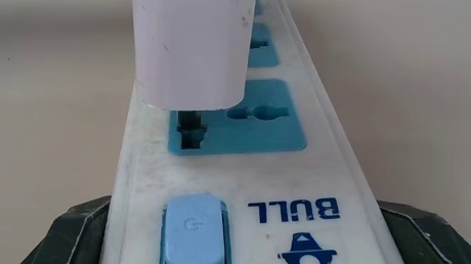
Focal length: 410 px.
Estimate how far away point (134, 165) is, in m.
0.091
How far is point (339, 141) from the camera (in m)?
0.094
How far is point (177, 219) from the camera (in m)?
0.075
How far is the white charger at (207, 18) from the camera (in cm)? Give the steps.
True size ≈ 2.1 cm
Edges: (133, 18), (252, 18)
Apparent size = 252 − 133 = 119 px
Distance = focal length × true size / apparent size = 410 × 2.1 / 119 = 7.2 cm
